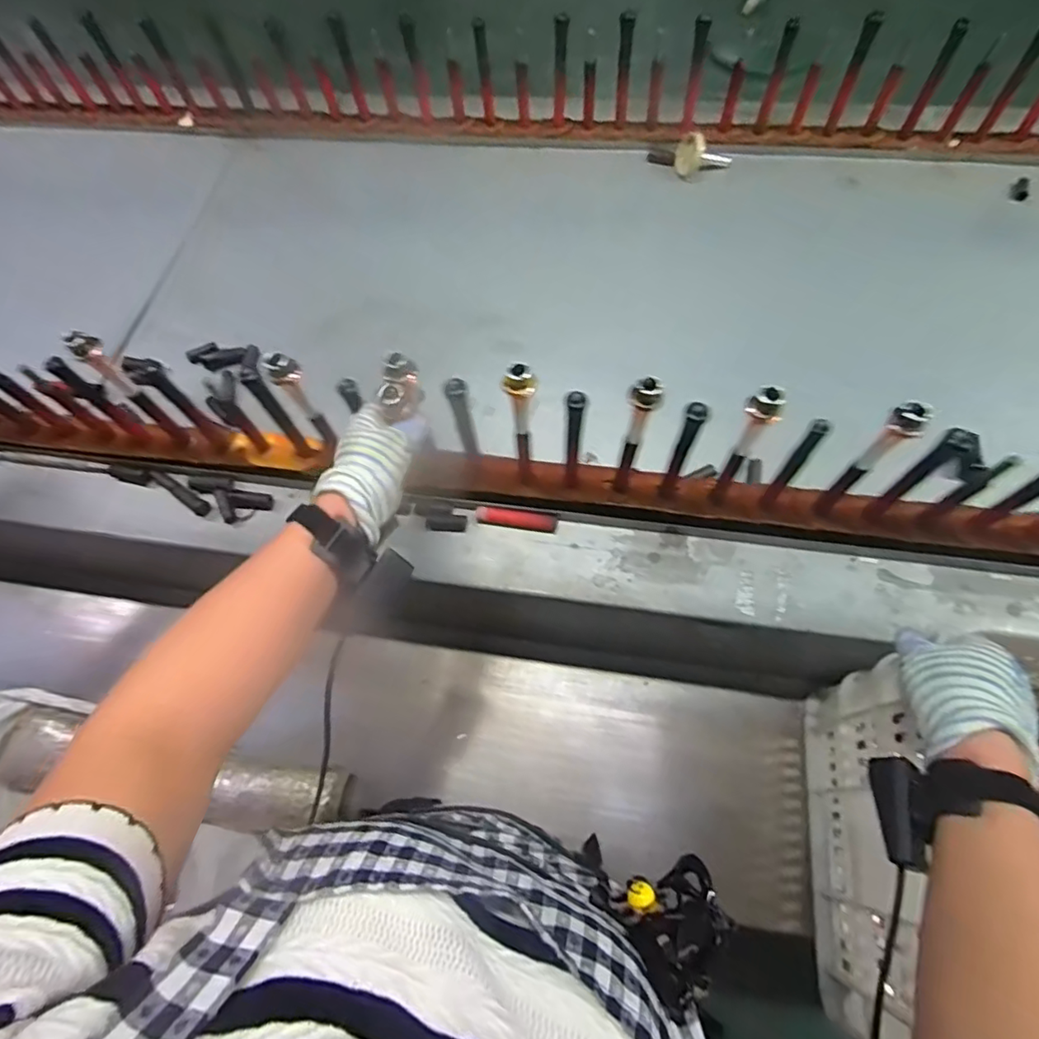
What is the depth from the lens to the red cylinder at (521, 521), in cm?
62.2
